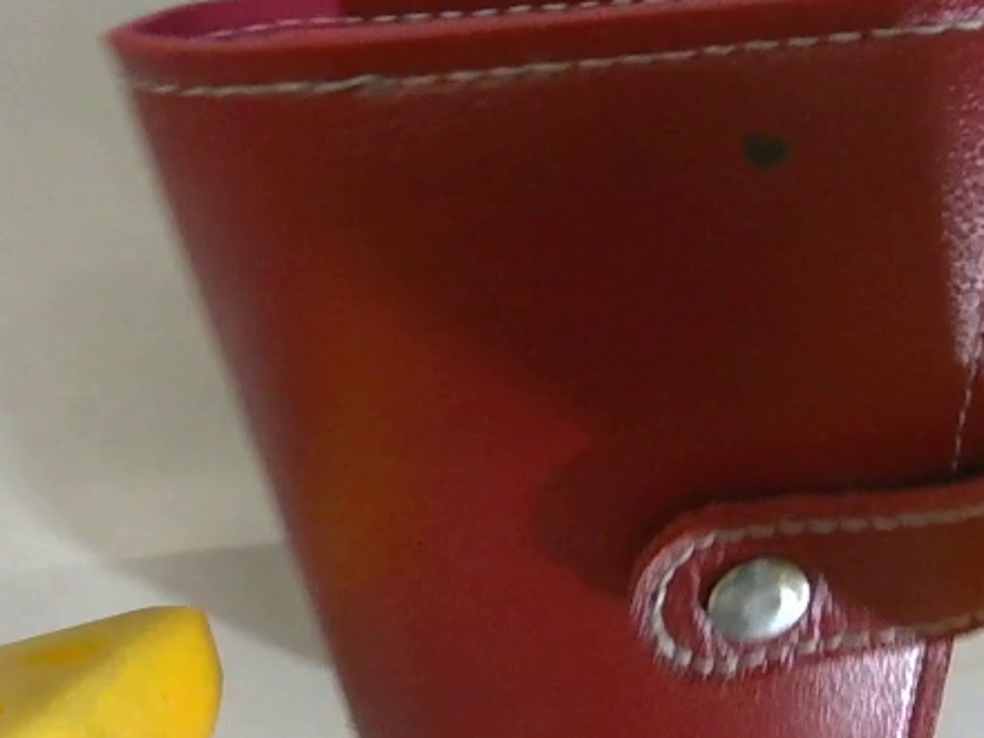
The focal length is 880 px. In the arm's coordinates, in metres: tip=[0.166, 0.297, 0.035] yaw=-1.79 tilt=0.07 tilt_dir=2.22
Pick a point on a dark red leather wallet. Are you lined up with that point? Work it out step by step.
Dark red leather wallet: at (616, 280)
Where the gripper would land: (627, 656)
Gap right in the image ≈ -0.001 m
Gap up in the image ≈ 0.046 m
Image right, in the arm's axes = (cos(yaw), sin(yaw)) = (cos(-1.79), sin(-1.79)) = (-0.217, -0.976)
Image up, in the arm's axes = (-sin(yaw), cos(yaw)) = (0.976, -0.217)
Move = gap right × image right + gap up × image up = -0.001 × (-0.217, -0.976) + 0.046 × (0.976, -0.217) = (0.045, -0.009) m
Goal = tip + move = (0.166, 0.297) + (0.045, -0.009) = (0.211, 0.288) m
Distance to move = √(0.045² + (-0.009)²) = 0.046 m
Lined up (within 0.02 m)? 0.046 ≥ 0.02, so no
